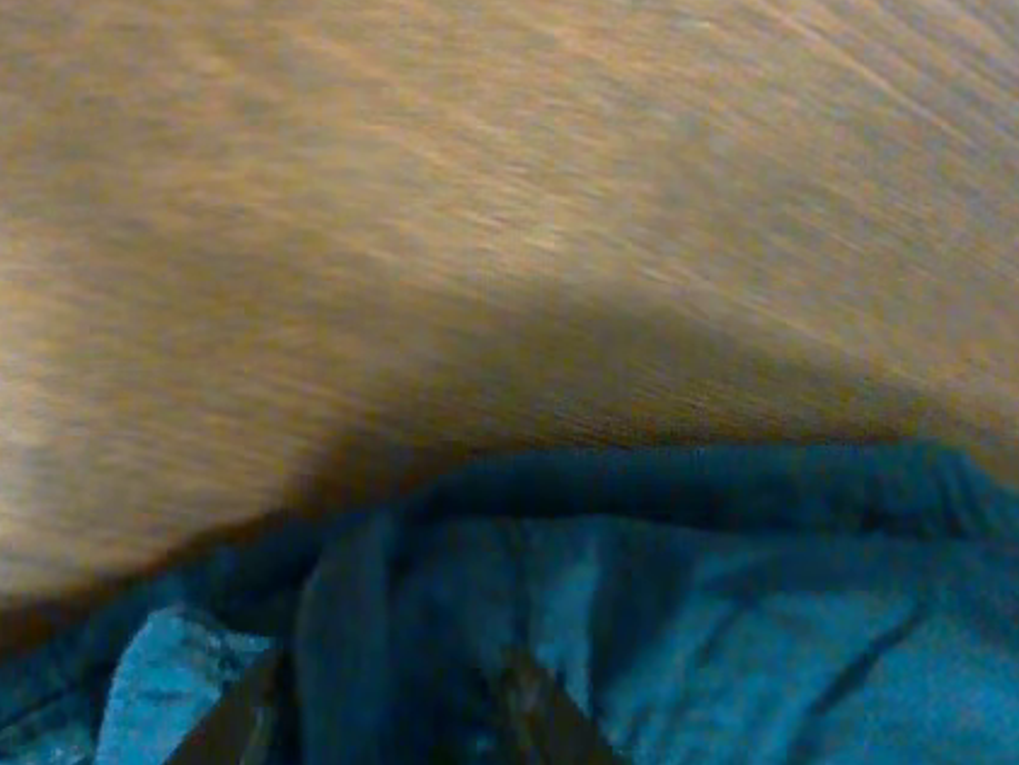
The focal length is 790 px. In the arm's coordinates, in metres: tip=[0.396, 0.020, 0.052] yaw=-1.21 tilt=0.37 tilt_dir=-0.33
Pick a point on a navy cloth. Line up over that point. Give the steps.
Navy cloth: at (865, 662)
Where the gripper would land: (328, 541)
Error right in the image ≈ 0.113 m
Error up in the image ≈ -0.031 m
Image right, in the arm's axes = (cos(yaw), sin(yaw)) = (cos(-1.21), sin(-1.21)) = (0.353, -0.936)
Image up, in the arm's axes = (-sin(yaw), cos(yaw)) = (0.936, 0.353)
Move = error right * image right + error up * image up = 0.113 * (0.353, -0.936) + (-0.031) * (0.936, 0.353) = (0.011, -0.117) m
New position = tip + move = (0.396, 0.020) + (0.011, -0.117) = (0.407, -0.097) m
Distance to move = sqrt(0.011^2 + (-0.117)^2) = 0.118 m
Lined up before the move (within 0.02 m)? 0.118 >= 0.02, so no
